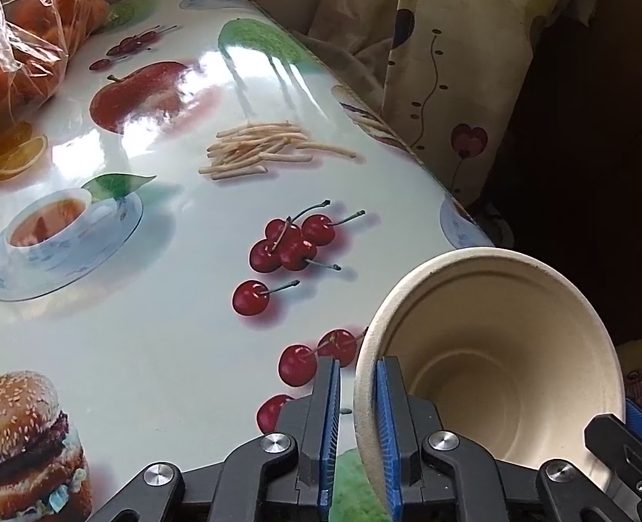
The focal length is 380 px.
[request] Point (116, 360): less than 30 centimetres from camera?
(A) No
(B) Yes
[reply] (B) Yes
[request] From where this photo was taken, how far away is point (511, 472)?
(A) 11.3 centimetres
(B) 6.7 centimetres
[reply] (B) 6.7 centimetres
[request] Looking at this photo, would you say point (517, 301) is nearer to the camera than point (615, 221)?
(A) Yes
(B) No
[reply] (A) Yes
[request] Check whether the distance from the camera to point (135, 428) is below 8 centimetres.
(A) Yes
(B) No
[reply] (B) No
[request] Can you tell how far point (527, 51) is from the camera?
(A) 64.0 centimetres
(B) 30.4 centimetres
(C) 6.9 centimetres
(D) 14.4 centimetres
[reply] (B) 30.4 centimetres
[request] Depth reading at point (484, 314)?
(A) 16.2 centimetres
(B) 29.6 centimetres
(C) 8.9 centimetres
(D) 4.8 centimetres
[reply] (A) 16.2 centimetres
